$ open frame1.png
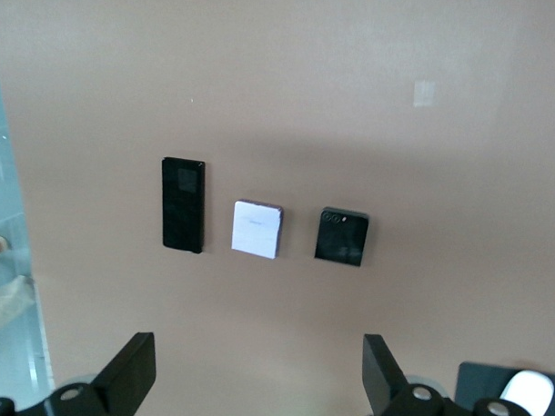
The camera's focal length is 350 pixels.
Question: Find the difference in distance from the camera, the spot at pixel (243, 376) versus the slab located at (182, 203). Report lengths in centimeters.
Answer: Looks like 9.8cm.

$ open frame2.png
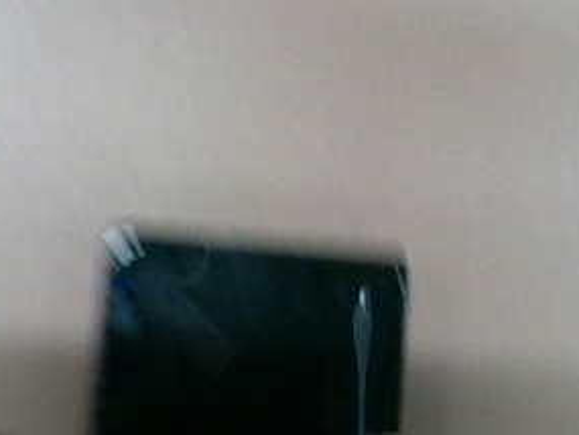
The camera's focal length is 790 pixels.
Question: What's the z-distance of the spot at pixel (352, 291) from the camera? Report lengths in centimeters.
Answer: It's 16.6cm away.

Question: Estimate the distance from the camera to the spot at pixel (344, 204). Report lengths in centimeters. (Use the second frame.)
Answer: Looks like 19.1cm.

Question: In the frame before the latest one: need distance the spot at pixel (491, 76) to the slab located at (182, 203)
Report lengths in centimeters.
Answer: Looks like 47.5cm.

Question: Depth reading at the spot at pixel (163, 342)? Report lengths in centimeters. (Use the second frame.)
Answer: Approximately 15.8cm.

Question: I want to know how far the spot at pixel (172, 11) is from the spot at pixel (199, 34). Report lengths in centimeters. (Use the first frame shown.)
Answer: Best guess: 5.2cm.

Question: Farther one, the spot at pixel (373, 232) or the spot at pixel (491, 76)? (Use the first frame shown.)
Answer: Looks like the spot at pixel (373, 232).

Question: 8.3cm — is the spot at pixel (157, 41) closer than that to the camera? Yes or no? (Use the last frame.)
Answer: No

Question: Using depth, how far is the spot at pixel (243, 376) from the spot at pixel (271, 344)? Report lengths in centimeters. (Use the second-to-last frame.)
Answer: 10.6cm

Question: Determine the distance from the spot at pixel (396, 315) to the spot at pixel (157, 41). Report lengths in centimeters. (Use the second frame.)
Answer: The distance is about 8.1cm.

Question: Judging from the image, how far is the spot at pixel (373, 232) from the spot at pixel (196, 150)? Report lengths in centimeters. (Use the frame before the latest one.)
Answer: About 30.3cm, straight-line.

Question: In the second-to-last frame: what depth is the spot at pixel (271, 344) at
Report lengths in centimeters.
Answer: Roughly 64.1cm.

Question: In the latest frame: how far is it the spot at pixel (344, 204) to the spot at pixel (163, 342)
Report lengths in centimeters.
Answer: It comes to 5.8cm.

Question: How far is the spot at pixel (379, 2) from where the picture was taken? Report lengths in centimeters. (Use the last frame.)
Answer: 19.3cm from the camera.

